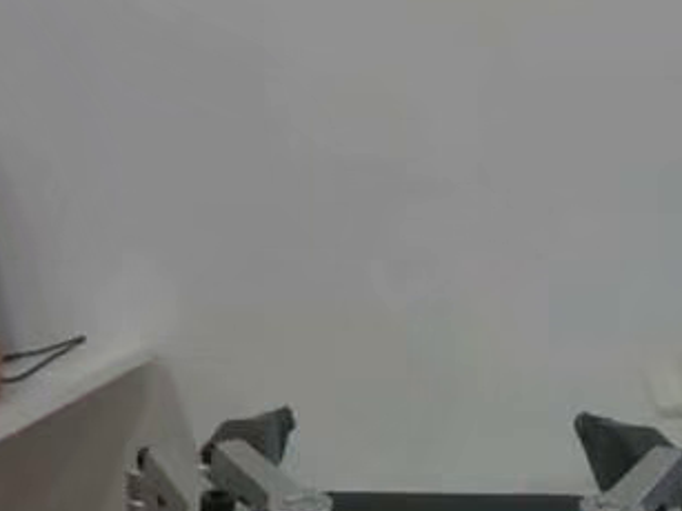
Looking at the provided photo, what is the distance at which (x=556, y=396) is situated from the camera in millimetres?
683

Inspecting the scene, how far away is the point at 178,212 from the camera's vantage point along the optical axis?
0.745m

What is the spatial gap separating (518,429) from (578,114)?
0.304 m

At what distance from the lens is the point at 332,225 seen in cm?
71.0

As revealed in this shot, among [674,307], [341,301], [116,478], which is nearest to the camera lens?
[674,307]

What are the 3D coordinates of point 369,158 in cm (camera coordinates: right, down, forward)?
(2.9, -9.1, 69.2)

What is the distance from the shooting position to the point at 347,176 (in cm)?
70.0

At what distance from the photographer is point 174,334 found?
765mm

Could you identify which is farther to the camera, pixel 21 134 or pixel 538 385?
pixel 21 134

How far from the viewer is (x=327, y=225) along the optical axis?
0.711m

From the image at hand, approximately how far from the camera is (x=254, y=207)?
72.6 cm

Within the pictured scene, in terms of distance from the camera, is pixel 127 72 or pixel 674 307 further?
pixel 127 72

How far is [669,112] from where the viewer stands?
2.039 feet

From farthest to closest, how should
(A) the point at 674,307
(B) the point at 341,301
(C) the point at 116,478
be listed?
(C) the point at 116,478
(B) the point at 341,301
(A) the point at 674,307

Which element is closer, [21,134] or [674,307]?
[674,307]

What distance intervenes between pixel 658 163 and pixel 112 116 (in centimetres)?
52.6

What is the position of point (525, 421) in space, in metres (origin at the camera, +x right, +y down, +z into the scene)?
(0.179, 0.159, 0.694)

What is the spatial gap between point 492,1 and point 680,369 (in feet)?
1.310

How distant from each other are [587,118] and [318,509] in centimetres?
56.4

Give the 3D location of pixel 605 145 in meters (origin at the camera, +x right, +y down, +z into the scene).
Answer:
(0.239, -0.099, 0.639)

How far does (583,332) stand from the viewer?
26.30 inches

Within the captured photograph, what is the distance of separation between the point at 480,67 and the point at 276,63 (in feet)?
0.635

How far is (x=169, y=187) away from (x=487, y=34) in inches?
13.46
